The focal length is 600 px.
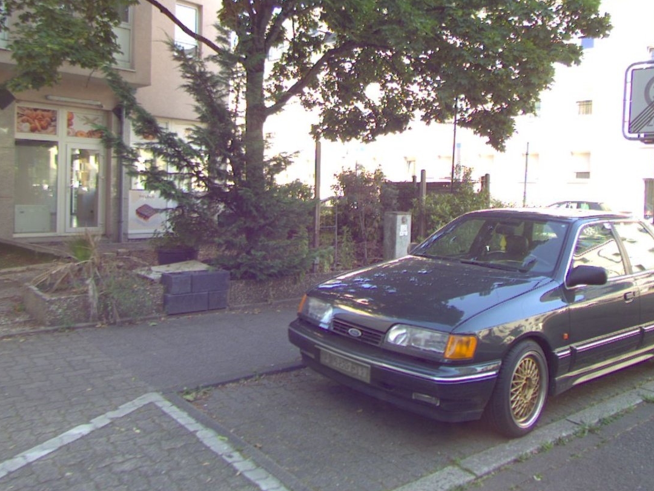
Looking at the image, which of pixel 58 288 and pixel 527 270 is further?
pixel 58 288

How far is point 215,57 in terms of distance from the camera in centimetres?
658

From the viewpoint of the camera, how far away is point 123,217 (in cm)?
1479

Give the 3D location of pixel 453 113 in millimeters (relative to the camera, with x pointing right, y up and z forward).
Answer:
(2692, 2714, 12812)

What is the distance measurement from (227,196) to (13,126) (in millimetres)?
8220

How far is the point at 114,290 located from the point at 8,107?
8.88m

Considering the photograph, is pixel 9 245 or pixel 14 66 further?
pixel 9 245

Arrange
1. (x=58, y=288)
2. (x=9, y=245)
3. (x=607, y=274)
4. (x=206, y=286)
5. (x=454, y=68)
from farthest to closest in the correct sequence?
1. (x=9, y=245)
2. (x=454, y=68)
3. (x=206, y=286)
4. (x=58, y=288)
5. (x=607, y=274)

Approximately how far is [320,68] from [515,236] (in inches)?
305

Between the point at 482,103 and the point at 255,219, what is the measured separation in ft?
21.6

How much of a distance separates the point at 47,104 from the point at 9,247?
152 inches

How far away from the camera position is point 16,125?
513 inches

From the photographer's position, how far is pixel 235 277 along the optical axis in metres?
7.05

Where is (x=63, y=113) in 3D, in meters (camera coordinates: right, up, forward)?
(-6.22, 2.98, 13.75)

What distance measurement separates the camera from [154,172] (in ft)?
21.6

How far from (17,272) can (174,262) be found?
2.55 m

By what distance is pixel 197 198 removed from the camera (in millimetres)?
6853

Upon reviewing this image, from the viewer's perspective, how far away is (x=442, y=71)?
904cm

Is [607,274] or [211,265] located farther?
[211,265]

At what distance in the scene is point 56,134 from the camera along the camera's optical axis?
1363cm

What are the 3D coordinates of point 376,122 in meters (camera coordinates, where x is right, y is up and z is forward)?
(1.19, 2.89, 14.59)

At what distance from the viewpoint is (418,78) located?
40.2 feet

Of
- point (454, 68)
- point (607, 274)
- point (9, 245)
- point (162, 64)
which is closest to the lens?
point (607, 274)
